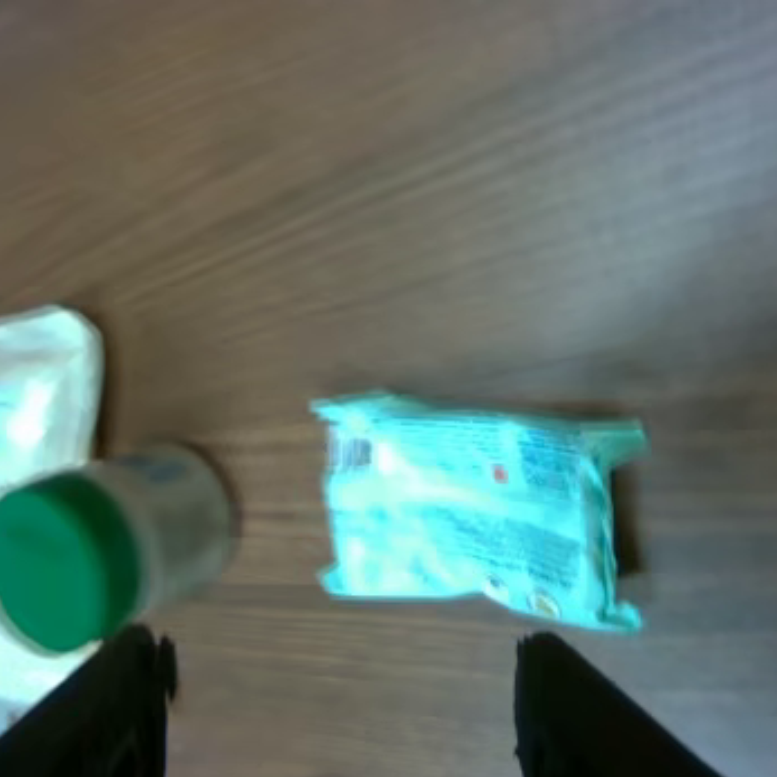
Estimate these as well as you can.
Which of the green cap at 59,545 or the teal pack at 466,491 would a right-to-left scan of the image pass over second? the green cap
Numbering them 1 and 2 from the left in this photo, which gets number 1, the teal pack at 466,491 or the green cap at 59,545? the green cap
